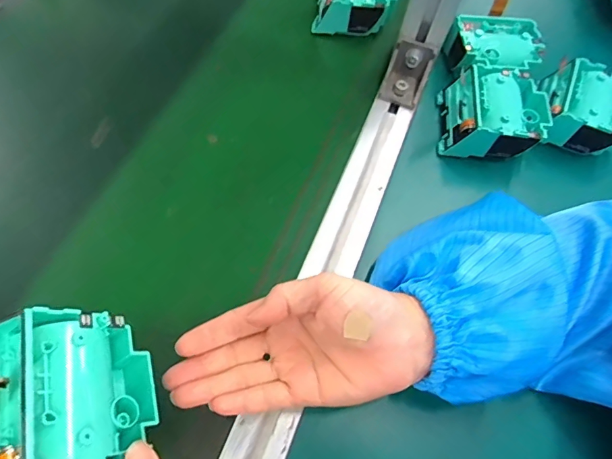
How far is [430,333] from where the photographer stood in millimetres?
249

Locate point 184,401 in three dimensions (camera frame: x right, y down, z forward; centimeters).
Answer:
(-6.6, 9.4, 23.8)

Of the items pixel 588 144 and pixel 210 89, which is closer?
pixel 588 144

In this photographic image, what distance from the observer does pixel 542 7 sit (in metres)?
0.577

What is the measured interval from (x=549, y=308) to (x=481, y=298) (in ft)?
0.120

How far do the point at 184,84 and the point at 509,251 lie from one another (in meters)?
0.352

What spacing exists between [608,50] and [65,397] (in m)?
0.610

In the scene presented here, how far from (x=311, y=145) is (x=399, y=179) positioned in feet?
0.277

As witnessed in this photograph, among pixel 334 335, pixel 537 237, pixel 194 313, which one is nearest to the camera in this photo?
pixel 334 335

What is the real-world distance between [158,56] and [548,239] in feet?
1.409

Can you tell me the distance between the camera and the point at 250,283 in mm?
325

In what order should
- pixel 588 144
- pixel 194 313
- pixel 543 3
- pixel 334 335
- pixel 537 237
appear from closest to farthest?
pixel 334 335, pixel 537 237, pixel 194 313, pixel 588 144, pixel 543 3

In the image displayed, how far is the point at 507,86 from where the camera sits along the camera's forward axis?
38.4 centimetres

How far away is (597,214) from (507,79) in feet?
0.500

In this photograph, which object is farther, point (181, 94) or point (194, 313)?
point (181, 94)

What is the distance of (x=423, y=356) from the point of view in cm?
24.8

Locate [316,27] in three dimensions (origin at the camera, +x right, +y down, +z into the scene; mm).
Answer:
(10, -209, 458)

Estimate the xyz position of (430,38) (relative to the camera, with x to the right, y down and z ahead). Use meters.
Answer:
(0.110, -0.171, 0.402)

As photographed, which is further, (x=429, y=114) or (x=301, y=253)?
(x=429, y=114)

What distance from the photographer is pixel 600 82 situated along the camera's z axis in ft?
1.298

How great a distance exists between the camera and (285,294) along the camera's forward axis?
0.241 meters

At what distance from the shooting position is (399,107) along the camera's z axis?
41.8 centimetres

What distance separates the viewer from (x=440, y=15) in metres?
0.385
